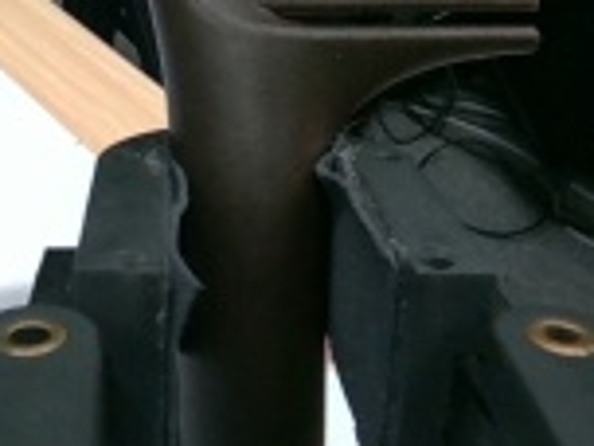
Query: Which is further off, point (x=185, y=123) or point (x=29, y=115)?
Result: Point (x=29, y=115).
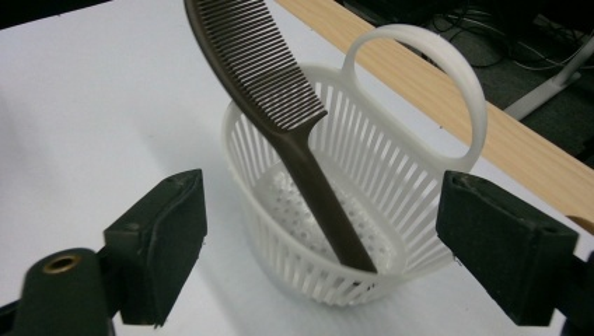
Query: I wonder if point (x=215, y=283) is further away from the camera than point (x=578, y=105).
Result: No.
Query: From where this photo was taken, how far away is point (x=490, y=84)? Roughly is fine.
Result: Around 52 inches.
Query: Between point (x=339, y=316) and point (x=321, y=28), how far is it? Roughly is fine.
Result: Around 14 inches.
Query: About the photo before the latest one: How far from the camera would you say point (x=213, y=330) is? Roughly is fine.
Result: Around 4 inches.
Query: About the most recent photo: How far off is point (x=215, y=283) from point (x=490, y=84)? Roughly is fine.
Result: Around 60 inches.
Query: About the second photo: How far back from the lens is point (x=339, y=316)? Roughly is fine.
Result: Around 8 inches.
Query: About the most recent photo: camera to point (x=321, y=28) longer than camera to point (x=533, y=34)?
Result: No.
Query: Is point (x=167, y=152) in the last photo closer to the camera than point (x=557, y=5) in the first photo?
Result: Yes.
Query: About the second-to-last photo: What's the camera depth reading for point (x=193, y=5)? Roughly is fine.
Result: Around 3 inches.
